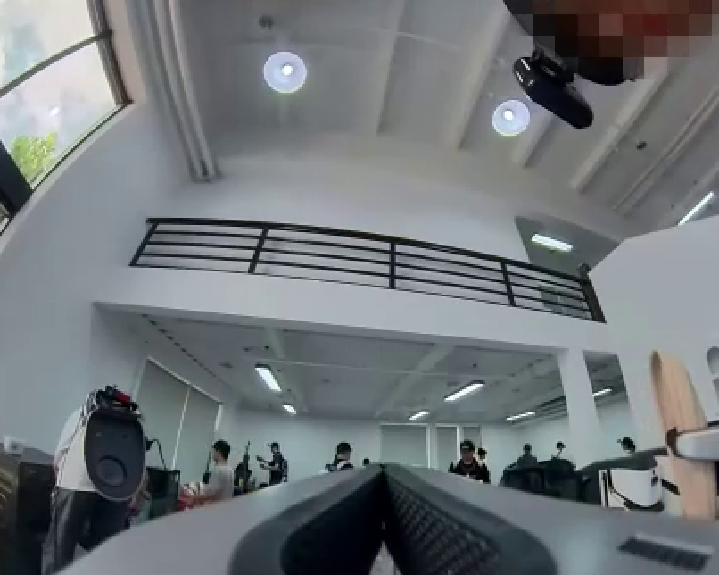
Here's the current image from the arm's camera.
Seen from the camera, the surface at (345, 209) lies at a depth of 3.60 m.
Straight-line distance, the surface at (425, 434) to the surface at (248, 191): 6.30 m.
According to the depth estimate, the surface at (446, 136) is 4.64 m from the camera.
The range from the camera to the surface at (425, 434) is 5.86 m.
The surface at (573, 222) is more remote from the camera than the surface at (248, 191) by 0.56 m.
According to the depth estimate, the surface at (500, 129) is 3.20 m from the camera.
